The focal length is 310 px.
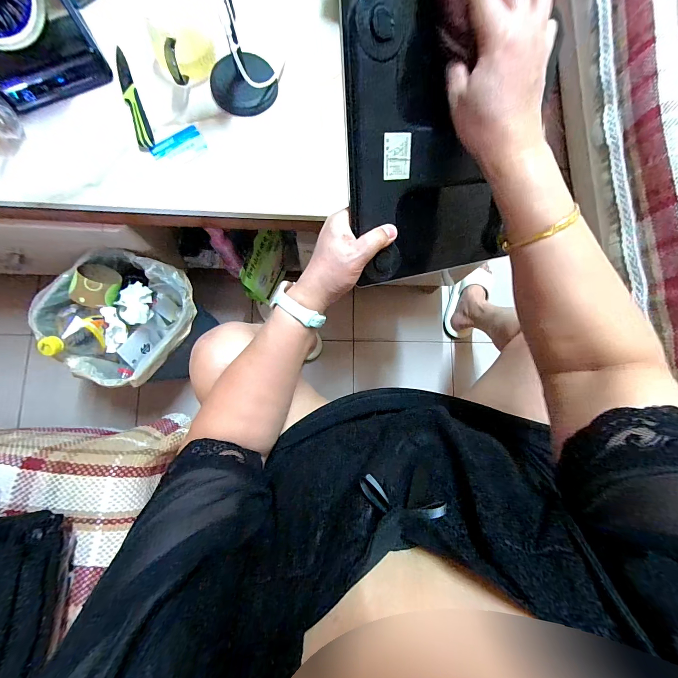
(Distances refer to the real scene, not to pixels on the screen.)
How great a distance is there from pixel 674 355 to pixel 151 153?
42.34 inches

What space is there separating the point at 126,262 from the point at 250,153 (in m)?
0.33

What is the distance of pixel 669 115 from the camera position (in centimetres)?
66.4

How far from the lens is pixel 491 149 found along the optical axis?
273 millimetres

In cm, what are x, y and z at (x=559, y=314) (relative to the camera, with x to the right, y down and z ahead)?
(20.5, -2.2, 28.4)

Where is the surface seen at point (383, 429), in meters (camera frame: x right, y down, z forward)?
(0.049, 0.101, 0.341)

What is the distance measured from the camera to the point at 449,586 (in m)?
0.20

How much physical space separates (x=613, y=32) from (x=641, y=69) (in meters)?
0.15

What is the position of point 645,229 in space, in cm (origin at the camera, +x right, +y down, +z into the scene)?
(70.4, -25.2, 70.2)

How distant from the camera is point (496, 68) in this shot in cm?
24.6

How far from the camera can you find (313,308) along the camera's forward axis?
343mm

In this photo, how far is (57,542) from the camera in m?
0.42

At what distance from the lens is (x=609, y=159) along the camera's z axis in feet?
2.55

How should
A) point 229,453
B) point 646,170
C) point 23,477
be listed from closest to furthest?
point 229,453
point 23,477
point 646,170

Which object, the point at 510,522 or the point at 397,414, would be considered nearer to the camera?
the point at 510,522

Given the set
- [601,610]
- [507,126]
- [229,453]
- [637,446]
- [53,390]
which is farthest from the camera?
[53,390]

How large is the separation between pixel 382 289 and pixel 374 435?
0.65m

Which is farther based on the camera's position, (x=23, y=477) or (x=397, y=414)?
(x=23, y=477)

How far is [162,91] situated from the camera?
0.51 m

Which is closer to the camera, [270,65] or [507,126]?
[507,126]

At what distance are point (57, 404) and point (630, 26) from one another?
5.890ft

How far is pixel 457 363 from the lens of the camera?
95.6cm

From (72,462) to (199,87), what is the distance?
2.112ft
